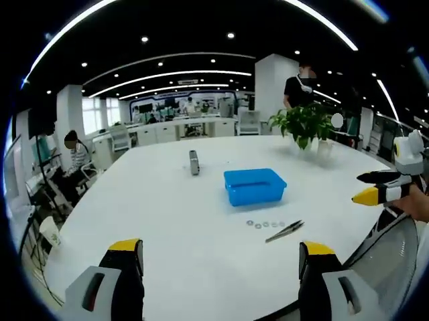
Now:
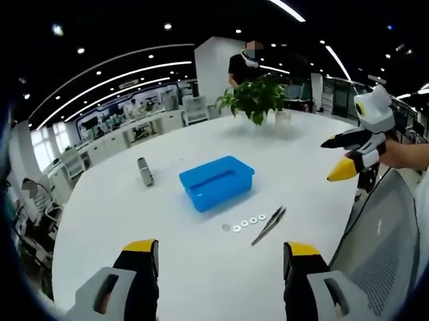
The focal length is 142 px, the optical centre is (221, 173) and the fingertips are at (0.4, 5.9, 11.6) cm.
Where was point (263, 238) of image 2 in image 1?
[277, 239]
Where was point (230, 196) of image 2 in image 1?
[262, 200]
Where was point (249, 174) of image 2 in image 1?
[282, 186]
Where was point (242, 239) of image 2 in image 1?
[260, 235]
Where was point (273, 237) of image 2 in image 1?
[286, 241]
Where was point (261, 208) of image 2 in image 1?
[283, 216]
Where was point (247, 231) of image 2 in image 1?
[266, 230]
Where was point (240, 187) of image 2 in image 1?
[272, 196]
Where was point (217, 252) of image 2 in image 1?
[236, 239]
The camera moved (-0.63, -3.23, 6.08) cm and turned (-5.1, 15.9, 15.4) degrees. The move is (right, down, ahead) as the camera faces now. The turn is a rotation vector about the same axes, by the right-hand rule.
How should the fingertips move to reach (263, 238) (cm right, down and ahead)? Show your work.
Match in image 1: (277, 239)
Lens distortion: large, but it has little effect on this depth
Without the rotation = (277, 239) rotated by (5.1, -15.9, -15.4) degrees = (246, 210)
Shift in y = 210 - 238 = -28 px
Pixels from centre = 210 - 173 = 37 px
Depth = (focal length · move down - pixels from centre · move ahead) / shift = (142 · (-3.23) - 37 · 6.08) / (-28) = (-458.66 - 224.96) / (-28) = -683.62 / (-28) = 24.4 cm
Right of the camera ≈ 8.0 cm
Down from the camera ≈ 12.4 cm
Offset = (right, down, depth) - fingertips = (8.0, 12.4, 24.4) - (0.4, 5.9, 11.6) = (7.6, 6.5, 12.8) cm
Would closing now pinch that exact spot? no
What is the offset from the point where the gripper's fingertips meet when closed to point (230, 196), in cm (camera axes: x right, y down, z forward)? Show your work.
Match in image 1: (262, 200)
Lens distortion: too large to triangulate
Depth ≈ 34.3 cm
Right of the camera = (x - centre x) · depth / focal length = (230 - 221) · 34.3 / 142 = 2.2 cm
Down from the camera = (y - centre y) · depth / focal length = (196 - 173) · 34.3 / 142 = 5.6 cm
Offset = (right, down, depth) - fingertips = (2.2, 5.6, 34.3) - (0.4, 5.9, 11.6) = (1.8, -0.3, 22.7) cm
Would closing now pinch that exact spot? no
